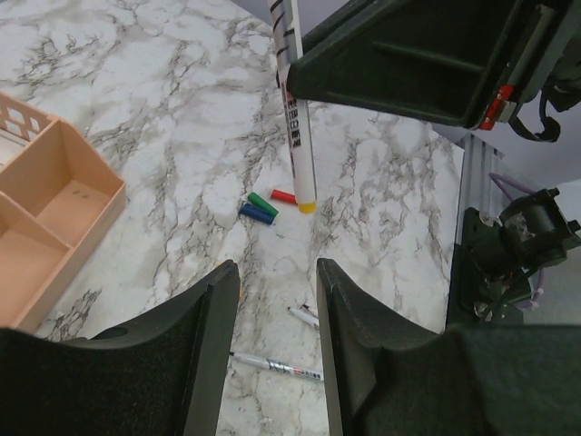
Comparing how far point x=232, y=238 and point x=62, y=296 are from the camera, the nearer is point x=62, y=296.
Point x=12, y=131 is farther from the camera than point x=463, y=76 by 18.1 cm.
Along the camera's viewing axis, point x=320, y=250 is 44.9 cm out.
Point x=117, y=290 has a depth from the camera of 33.6 cm.
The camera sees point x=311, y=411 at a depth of 34.8 cm.
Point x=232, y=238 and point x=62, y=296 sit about 17.3 cm from each other.
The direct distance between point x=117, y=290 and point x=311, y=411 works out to 22.2 cm.
